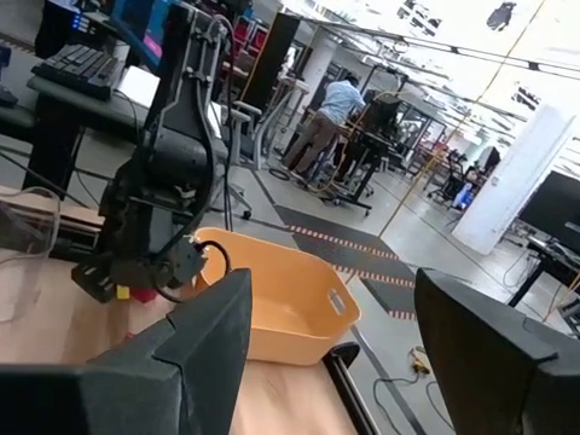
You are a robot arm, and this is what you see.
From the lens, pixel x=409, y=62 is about 214 in away.
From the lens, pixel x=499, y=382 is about 3 in away.
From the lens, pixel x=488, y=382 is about 3 in away.
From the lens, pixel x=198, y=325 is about 3 in away.
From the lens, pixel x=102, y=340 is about 20 in away.
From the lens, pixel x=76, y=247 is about 24 in away.
